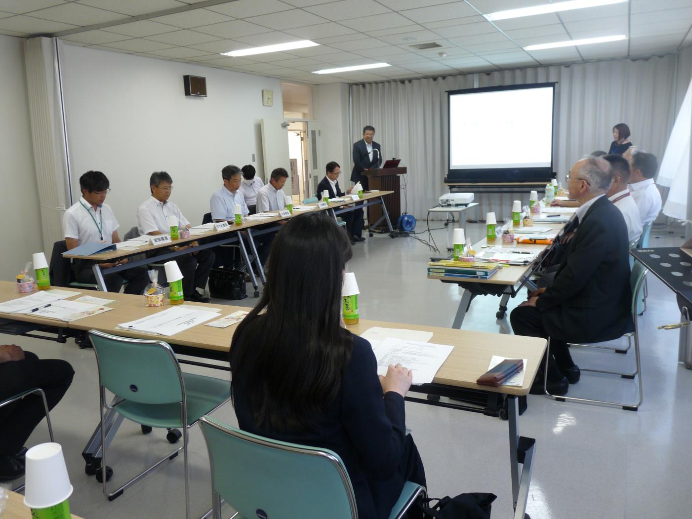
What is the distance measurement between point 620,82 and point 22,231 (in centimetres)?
876

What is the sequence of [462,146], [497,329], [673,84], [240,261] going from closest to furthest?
[497,329] → [240,261] → [673,84] → [462,146]

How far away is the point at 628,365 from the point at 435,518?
2433 mm

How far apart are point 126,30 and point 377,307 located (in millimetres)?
3837

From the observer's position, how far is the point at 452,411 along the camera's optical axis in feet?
9.23

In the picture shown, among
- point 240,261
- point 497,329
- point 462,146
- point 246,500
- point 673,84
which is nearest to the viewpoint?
point 246,500

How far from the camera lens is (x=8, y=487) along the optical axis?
120 cm

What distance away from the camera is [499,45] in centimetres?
698

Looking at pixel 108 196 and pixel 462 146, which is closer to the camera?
pixel 108 196

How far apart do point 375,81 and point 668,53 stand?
4.83 m

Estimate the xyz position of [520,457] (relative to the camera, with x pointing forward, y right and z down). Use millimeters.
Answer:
(1643, 550, 621)

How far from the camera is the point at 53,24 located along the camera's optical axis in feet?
16.6

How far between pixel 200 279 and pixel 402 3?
3238 mm

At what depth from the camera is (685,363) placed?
3193 mm

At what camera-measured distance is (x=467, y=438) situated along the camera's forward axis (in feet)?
8.26

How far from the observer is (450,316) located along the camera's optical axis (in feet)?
14.4

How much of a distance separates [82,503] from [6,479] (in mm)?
398

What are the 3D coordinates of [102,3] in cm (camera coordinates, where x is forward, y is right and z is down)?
(442, -206, -217)

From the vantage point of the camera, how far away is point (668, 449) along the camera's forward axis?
2350 mm

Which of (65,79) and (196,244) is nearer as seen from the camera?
(196,244)

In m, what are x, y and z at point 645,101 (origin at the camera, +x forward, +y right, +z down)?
(8.25, 4.74, -2.49)

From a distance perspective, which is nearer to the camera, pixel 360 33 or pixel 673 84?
pixel 360 33

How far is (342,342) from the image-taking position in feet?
3.86
